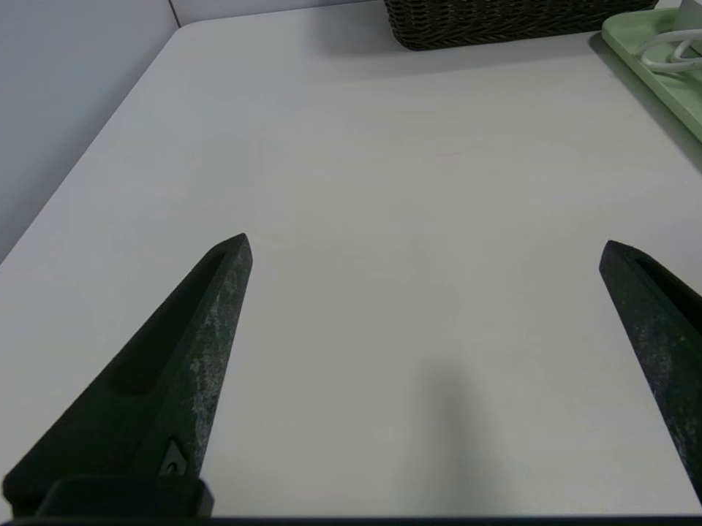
> In this picture, how far from the camera is the point at [556, 196]?
[A] 185mm
[B] 261mm
[C] 131mm
[D] 93mm
[B]
> In this picture, how far from the camera is the point at [366, 354]?
[A] 351mm
[B] 206mm
[B]
> If I'm looking through this camera, how far away is the point at [1, 391]?
[A] 674mm
[B] 387mm
[C] 128mm
[D] 222mm
[D]
